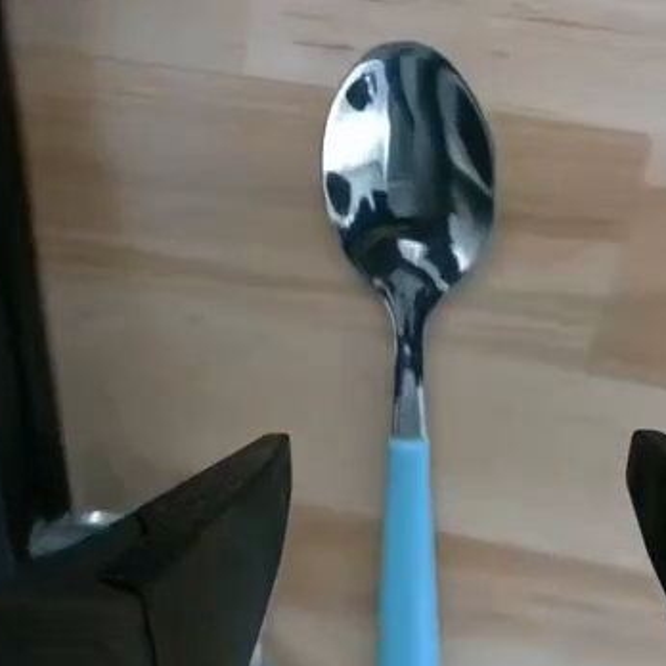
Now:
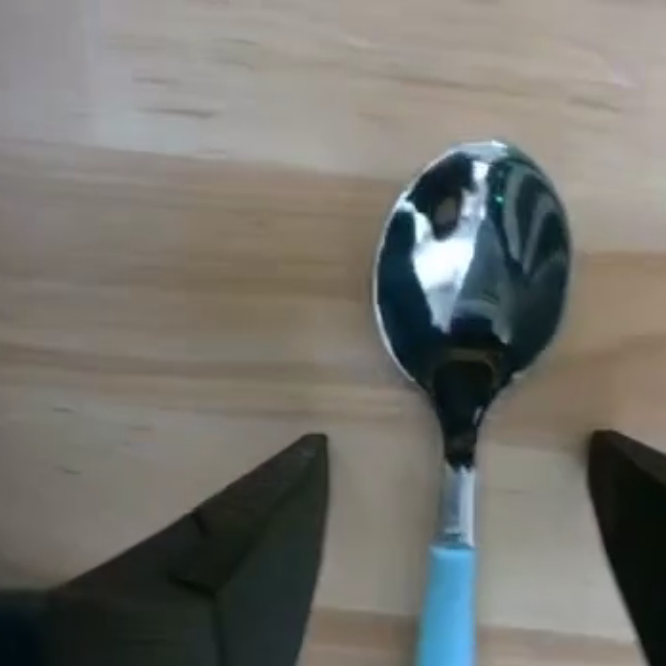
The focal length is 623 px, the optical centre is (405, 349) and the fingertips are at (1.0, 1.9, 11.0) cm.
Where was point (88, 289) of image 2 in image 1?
[227, 206]
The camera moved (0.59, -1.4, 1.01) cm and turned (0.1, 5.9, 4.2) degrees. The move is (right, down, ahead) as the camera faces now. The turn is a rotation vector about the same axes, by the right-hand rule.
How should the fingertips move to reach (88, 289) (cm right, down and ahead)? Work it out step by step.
Same point in image 1: (227, 206)
Lens distortion: small
Without the rotation = (227, 206) rotated by (-0.1, -5.9, -4.2) degrees = (145, 218)
Parallax in y = 218 - 289 = -71 px
Pixels from centre = 218 - 349 = -131 px
Depth = (focal length × move down - pixels from centre × move ahead) / parallax = (623 × (-1.4) - (-131) × 1.01) / (-71) = (-872.2 - (-132.31)) / (-71) = -739.89 / (-71) = 10.4 cm
Right of the camera = (x - centre x) × depth / focal length = (88 - 405) × 10.4 / 623 = -5.3 cm
Down from the camera = (y - centre y) × depth / focal length = (289 - 349) × 10.4 / 623 = -1.0 cm
From the fingertips = (right, down, depth) - fingertips = (-5.3, -1.0, 10.4) - (1.0, 1.9, 11.0) = (-6.3, -2.9, -0.6) cm
Would closing now pinch that exact spot? no
